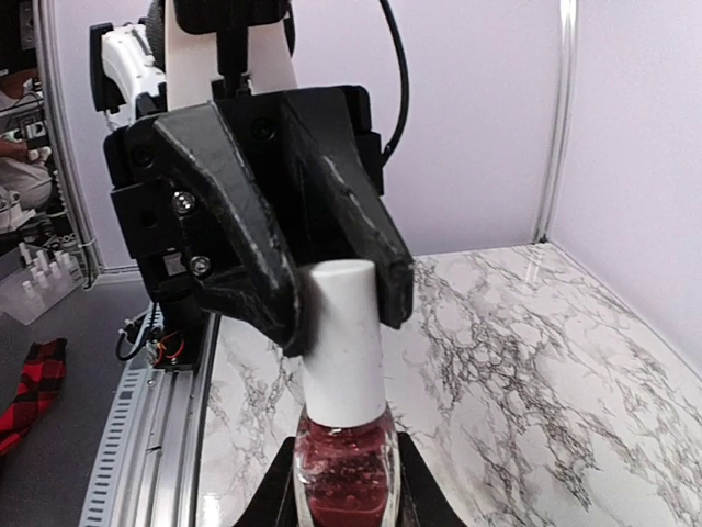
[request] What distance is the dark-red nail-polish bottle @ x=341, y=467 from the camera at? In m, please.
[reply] 0.063
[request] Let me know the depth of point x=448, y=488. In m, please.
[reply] 0.321
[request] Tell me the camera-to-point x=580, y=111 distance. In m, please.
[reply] 0.663
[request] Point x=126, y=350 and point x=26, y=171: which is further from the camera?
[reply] point x=26, y=171
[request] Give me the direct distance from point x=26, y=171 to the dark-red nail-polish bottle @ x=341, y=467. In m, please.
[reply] 1.496
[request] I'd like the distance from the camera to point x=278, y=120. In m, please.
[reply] 0.119
